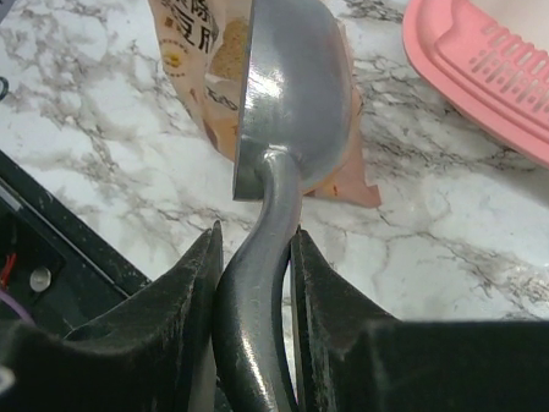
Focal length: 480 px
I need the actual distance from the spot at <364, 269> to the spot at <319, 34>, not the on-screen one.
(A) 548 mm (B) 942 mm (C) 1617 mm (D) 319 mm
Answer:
D
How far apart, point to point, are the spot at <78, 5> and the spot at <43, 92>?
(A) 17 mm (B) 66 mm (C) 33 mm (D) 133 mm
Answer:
D
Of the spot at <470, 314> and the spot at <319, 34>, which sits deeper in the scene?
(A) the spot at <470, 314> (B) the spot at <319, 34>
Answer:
A
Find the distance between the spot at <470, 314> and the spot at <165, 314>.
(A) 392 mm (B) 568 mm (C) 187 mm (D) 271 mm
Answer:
A
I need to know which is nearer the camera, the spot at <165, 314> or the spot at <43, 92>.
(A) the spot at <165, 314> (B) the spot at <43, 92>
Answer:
A
